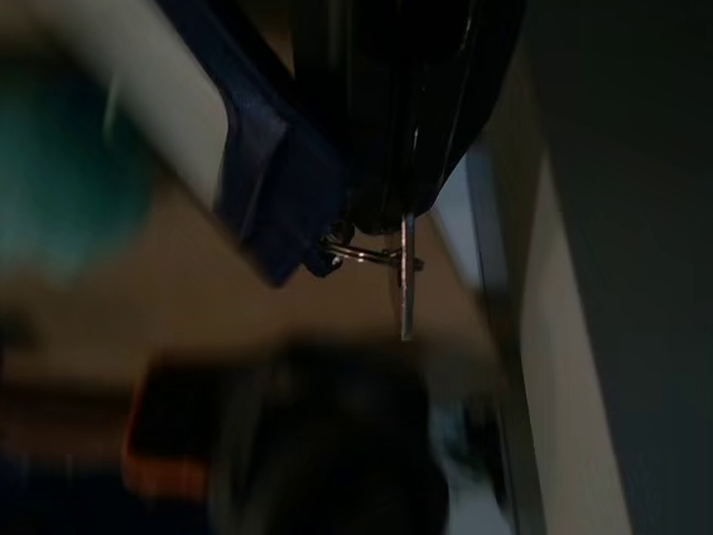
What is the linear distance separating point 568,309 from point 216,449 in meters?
0.28

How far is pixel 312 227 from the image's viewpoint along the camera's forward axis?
0.08 m

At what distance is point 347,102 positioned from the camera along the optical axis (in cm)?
6.5

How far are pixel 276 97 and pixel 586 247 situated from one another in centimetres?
27.5

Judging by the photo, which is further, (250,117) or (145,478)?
(145,478)

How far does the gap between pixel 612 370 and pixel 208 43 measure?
0.26 metres

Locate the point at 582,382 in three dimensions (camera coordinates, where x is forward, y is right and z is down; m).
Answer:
(0.269, 0.121, 0.062)

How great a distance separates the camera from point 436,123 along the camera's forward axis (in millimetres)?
69

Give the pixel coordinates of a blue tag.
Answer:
[278,178]

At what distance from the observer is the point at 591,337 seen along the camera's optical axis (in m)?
0.27

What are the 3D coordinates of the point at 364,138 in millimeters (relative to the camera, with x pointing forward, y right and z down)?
(69, 1, -18)

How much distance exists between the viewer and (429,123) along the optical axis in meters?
0.07

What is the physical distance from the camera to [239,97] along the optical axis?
0.07m

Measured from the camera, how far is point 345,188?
0.244 feet

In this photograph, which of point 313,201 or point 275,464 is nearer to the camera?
point 313,201

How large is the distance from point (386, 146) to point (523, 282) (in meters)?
0.32

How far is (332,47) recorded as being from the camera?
0.202 feet

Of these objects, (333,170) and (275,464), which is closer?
(333,170)

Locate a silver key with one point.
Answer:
[406, 279]
